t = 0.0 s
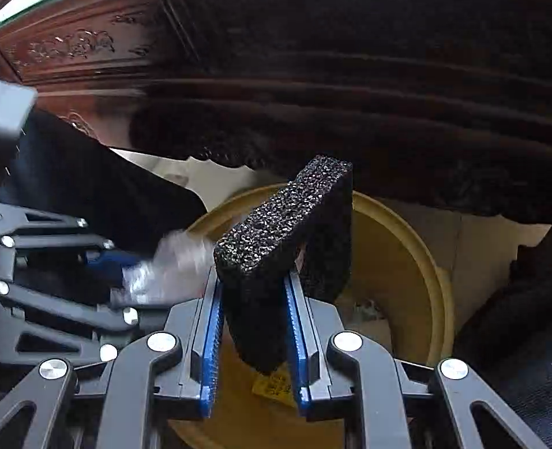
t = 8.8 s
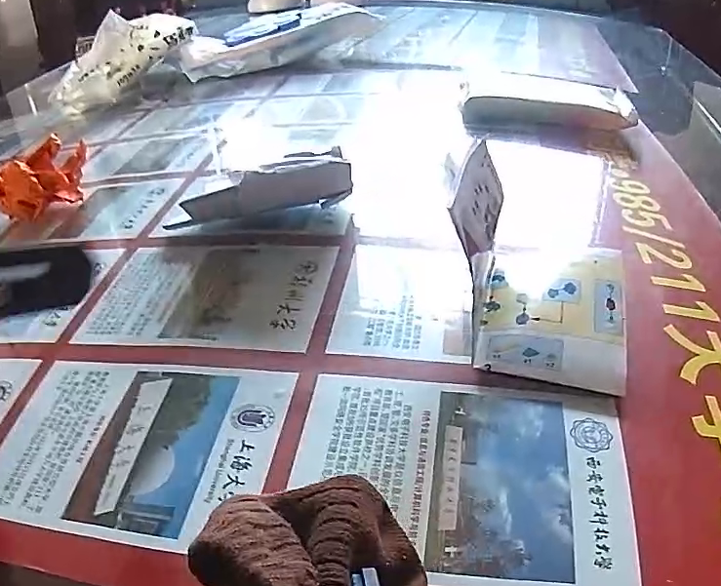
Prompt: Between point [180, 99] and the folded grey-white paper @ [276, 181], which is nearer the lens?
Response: The folded grey-white paper @ [276, 181].

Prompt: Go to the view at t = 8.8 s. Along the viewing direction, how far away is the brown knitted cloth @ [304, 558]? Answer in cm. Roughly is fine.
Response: 11 cm.

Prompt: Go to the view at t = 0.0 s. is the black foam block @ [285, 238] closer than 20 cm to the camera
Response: Yes.

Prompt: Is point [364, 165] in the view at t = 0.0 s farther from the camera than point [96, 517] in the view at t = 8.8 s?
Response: Yes.

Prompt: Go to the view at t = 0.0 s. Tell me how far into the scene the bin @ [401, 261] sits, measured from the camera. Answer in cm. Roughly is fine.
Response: 35 cm.

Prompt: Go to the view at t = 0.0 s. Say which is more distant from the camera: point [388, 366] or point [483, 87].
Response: Point [483, 87].

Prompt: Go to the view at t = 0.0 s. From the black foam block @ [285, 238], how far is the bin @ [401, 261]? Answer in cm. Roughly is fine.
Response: 27 cm.

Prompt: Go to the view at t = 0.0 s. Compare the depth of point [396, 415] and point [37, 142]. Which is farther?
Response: Point [37, 142].

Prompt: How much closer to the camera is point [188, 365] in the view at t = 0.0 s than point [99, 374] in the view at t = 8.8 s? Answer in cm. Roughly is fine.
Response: 13 cm.

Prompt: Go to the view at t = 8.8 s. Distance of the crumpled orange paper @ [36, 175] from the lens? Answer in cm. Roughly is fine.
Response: 31 cm.

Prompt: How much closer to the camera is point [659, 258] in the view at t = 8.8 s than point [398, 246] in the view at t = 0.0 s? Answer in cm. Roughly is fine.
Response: 8 cm.

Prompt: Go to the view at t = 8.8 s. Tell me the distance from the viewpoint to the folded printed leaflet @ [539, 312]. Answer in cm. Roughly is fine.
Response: 21 cm.

